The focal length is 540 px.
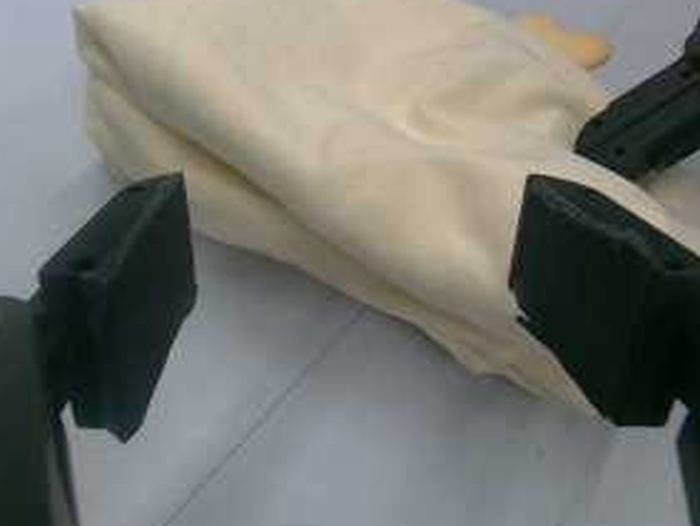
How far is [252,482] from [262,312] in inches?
2.17

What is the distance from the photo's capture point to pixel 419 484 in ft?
0.559

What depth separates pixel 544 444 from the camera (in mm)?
188

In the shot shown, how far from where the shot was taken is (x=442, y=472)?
0.572 ft

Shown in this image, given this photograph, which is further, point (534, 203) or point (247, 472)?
point (247, 472)

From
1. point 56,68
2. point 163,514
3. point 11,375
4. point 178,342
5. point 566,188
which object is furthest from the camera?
point 56,68

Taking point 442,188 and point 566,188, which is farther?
point 442,188

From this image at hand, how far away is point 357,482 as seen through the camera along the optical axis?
166 mm

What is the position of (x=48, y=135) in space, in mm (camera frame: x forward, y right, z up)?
(198, -115, 48)

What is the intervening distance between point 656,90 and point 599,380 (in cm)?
12.4

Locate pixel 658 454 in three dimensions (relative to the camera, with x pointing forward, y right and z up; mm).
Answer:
(197, 109, -68)

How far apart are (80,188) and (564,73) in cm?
18.1

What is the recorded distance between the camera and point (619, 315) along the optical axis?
3.40 inches

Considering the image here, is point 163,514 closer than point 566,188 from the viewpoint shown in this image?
No

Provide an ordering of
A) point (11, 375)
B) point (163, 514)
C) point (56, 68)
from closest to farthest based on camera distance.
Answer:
point (11, 375), point (163, 514), point (56, 68)

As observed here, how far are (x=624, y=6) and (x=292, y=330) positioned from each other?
0.306 meters

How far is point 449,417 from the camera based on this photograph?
18.4cm

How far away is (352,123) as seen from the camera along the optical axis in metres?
0.163

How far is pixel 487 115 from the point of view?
0.184 m

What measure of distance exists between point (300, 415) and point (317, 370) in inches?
0.64

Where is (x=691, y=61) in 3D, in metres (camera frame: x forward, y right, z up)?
(0.170, 0.103, 0.061)

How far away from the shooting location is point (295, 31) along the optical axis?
0.605ft

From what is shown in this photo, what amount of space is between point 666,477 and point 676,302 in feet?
0.479
